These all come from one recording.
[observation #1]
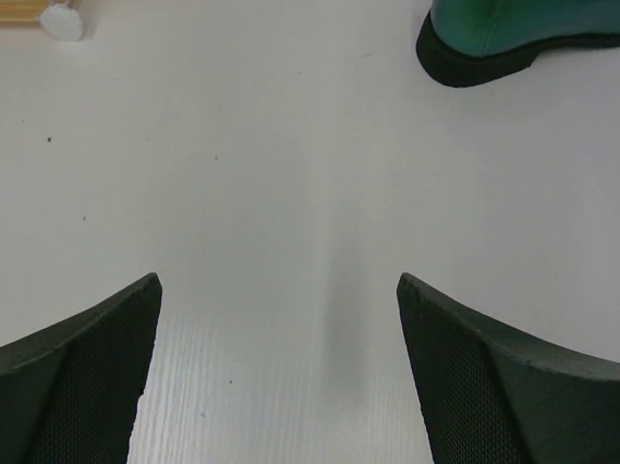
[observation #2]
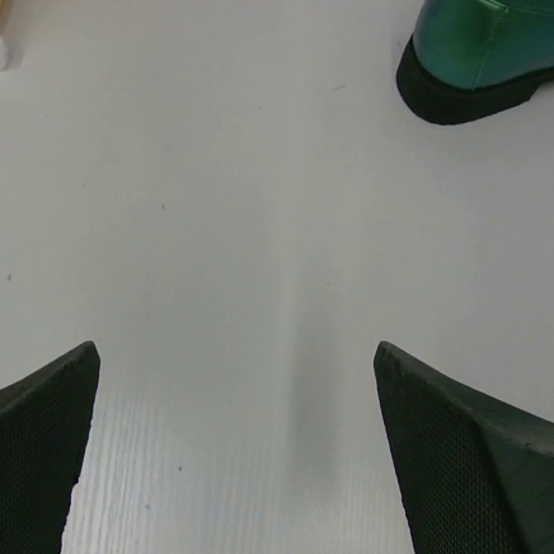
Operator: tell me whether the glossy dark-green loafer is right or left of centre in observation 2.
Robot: right
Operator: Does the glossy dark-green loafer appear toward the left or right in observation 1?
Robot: right
